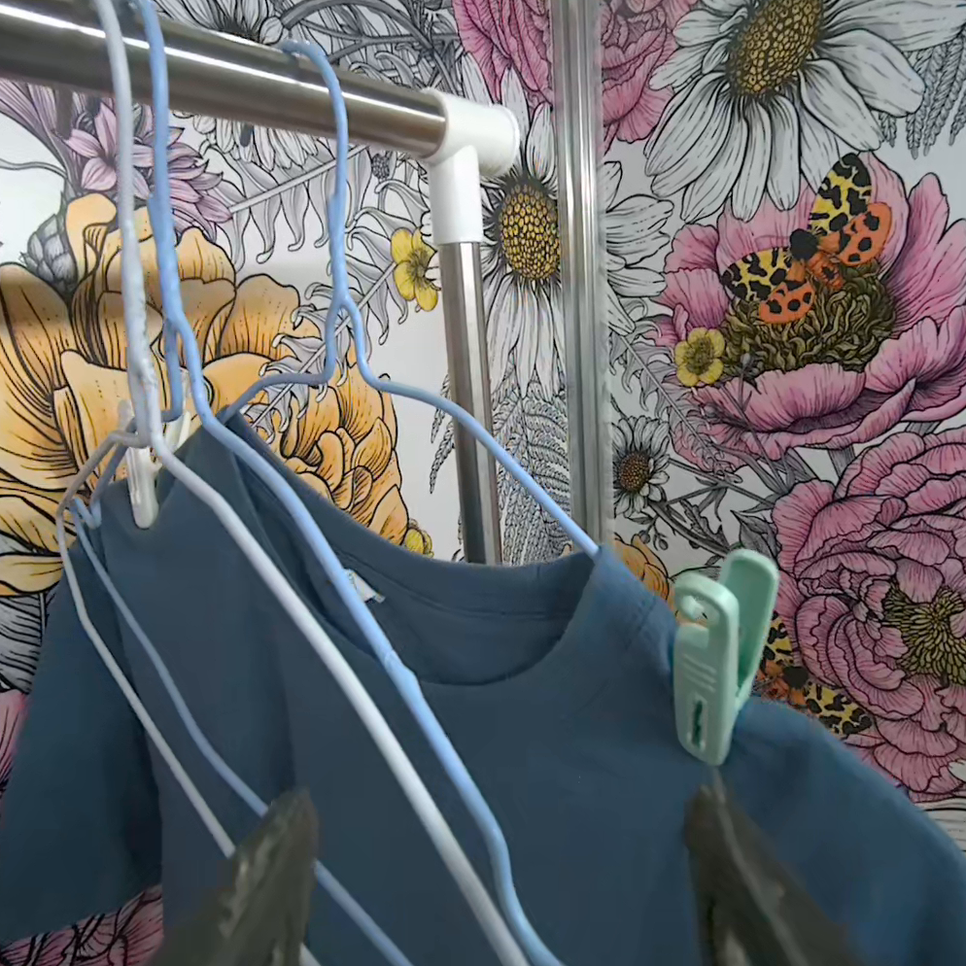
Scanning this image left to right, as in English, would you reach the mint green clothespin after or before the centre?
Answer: after
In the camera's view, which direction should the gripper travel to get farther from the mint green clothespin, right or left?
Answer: left
